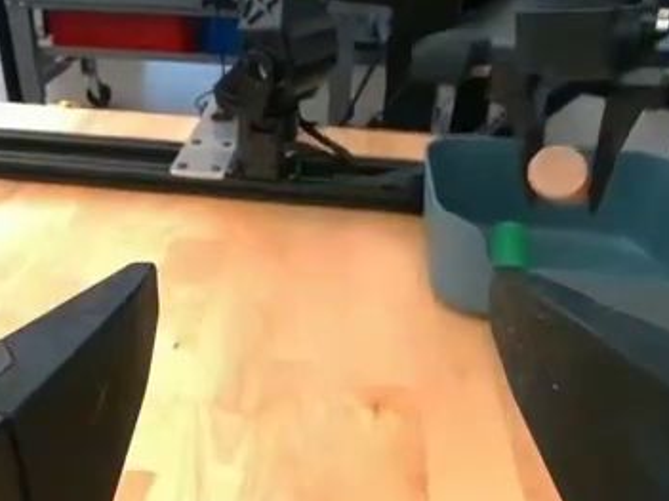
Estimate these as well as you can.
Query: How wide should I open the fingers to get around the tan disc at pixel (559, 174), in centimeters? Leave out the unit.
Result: 3.4
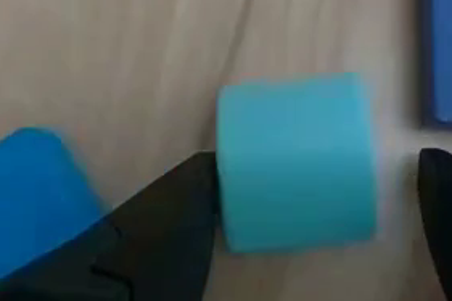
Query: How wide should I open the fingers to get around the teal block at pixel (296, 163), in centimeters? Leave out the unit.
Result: 2.9
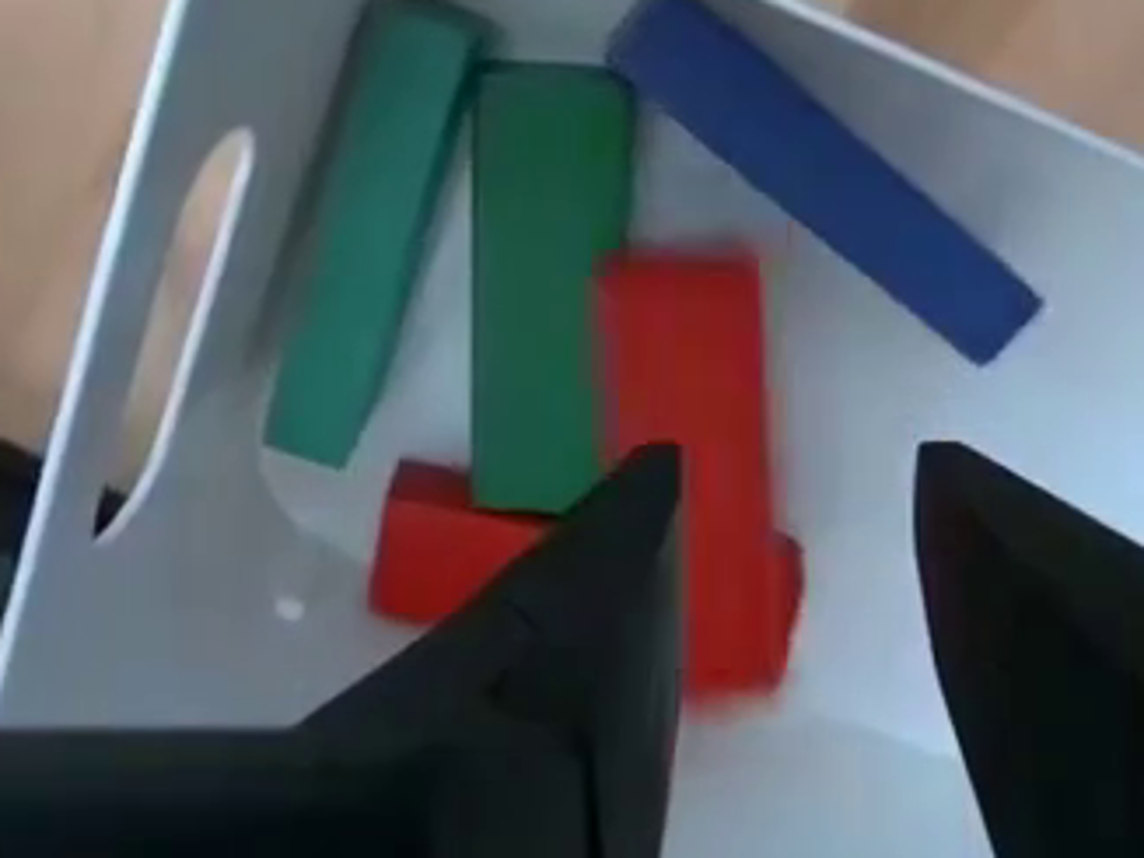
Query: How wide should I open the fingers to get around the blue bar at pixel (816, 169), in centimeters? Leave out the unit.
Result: 1.4
